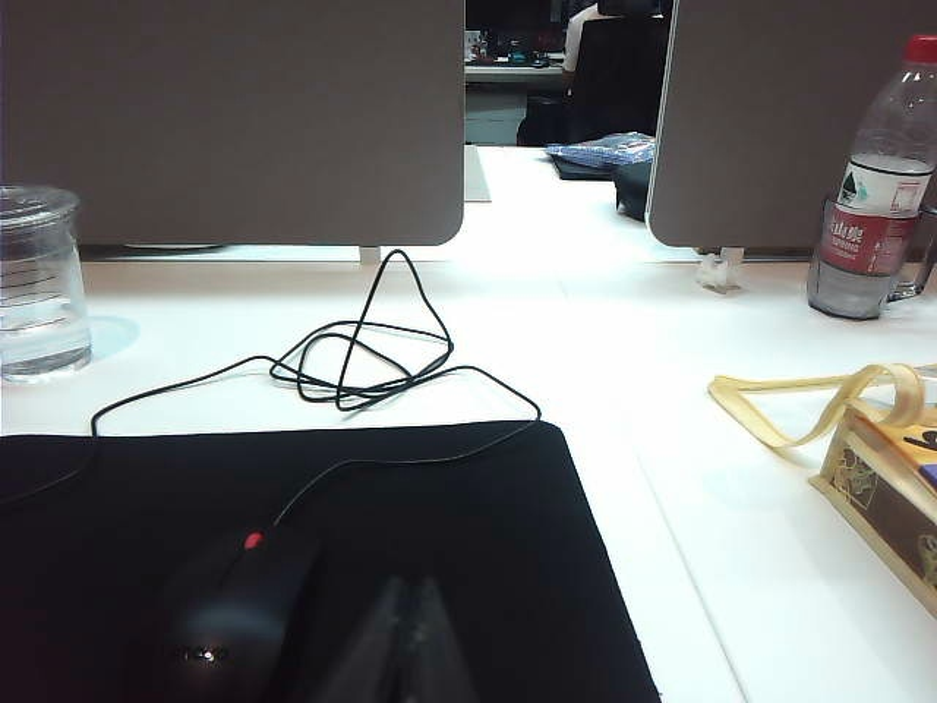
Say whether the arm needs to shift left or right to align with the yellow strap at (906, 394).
right
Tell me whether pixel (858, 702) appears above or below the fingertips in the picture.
below
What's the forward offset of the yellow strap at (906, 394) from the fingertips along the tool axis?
approx. 0.217 metres
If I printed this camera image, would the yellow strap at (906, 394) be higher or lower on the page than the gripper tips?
higher
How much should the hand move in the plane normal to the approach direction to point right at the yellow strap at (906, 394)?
right by 0.221 metres; down by 0.113 metres
